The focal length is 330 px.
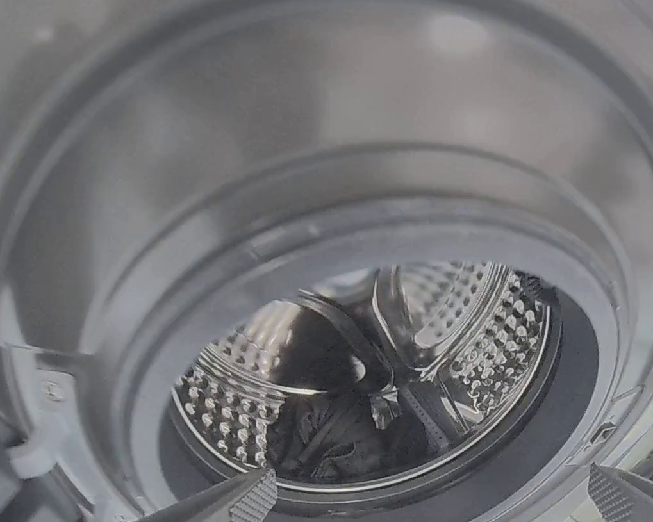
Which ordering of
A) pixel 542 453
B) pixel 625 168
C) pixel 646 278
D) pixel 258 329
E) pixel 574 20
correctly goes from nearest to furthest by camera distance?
pixel 574 20 < pixel 625 168 < pixel 646 278 < pixel 542 453 < pixel 258 329

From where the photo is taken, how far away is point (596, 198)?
0.377 feet

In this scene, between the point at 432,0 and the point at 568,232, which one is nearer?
the point at 432,0

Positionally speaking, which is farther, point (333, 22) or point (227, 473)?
point (227, 473)

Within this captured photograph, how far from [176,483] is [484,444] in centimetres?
28.0

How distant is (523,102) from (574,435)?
0.828 feet

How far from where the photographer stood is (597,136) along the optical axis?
0.101m

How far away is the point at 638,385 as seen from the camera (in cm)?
18.1

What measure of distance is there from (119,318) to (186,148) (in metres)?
0.065

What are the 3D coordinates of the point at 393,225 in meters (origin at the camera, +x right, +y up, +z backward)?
(0.022, 0.012, -0.110)

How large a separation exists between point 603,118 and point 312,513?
1.209 ft

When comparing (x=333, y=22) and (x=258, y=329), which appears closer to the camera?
(x=333, y=22)

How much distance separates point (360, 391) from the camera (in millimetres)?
518

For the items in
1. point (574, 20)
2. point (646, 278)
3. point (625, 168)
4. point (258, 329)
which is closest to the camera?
point (574, 20)

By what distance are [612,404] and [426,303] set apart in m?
0.320

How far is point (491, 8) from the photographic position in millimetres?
81

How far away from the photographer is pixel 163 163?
9.9 cm

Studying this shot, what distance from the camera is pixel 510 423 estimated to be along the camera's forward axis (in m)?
0.265

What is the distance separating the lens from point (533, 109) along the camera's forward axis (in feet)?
0.323

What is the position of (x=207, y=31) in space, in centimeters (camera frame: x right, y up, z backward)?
(-3.5, 6.1, -8.3)

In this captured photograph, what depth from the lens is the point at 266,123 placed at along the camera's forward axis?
98 mm

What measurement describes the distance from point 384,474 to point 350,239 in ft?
1.065

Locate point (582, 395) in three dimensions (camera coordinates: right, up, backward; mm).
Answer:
(183, -98, -182)
